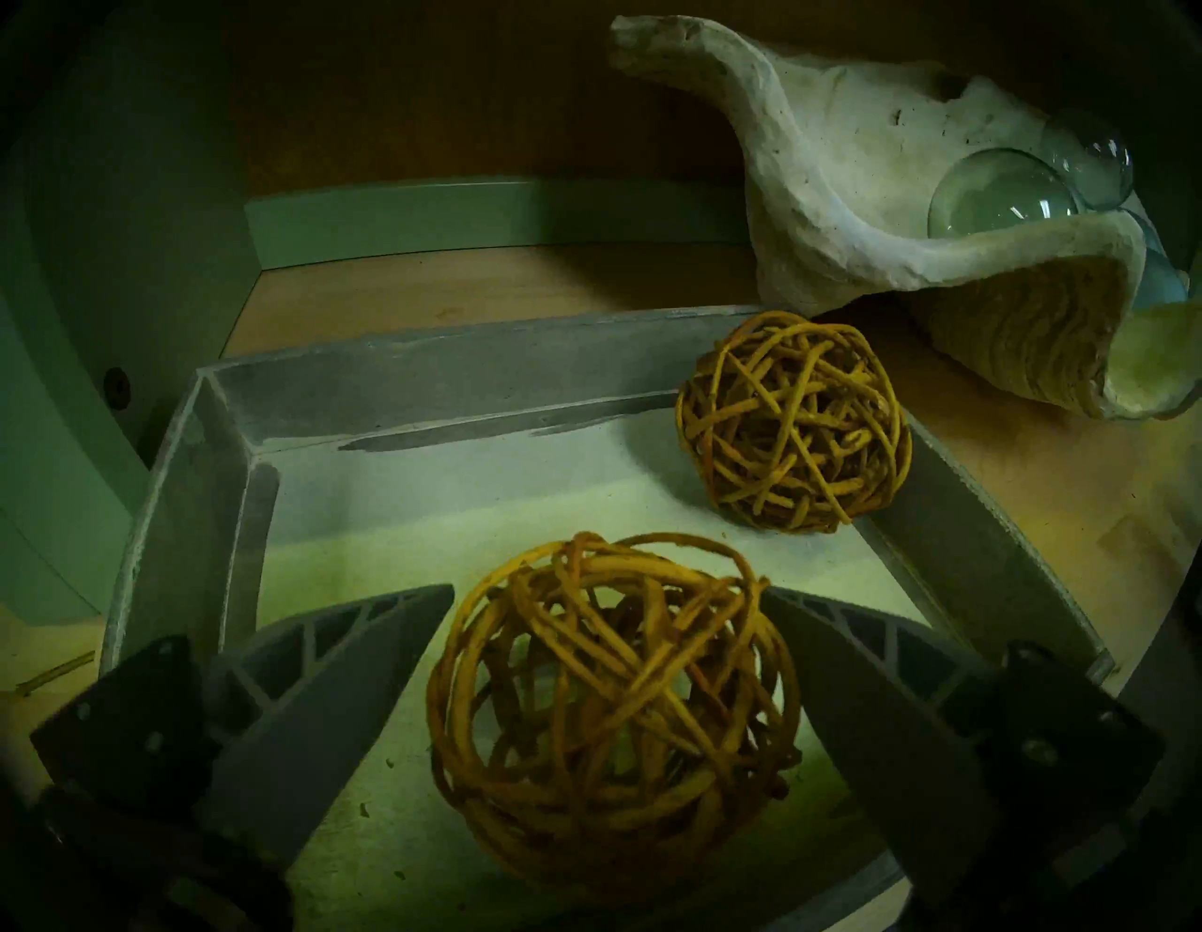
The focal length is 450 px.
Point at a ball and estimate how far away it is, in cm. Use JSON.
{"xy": [790, 419], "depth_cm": 13.4}
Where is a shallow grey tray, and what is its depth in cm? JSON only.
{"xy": [423, 386], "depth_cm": 19.2}
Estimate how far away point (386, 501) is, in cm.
17.7
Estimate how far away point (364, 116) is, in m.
0.273
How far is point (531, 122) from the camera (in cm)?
31.1
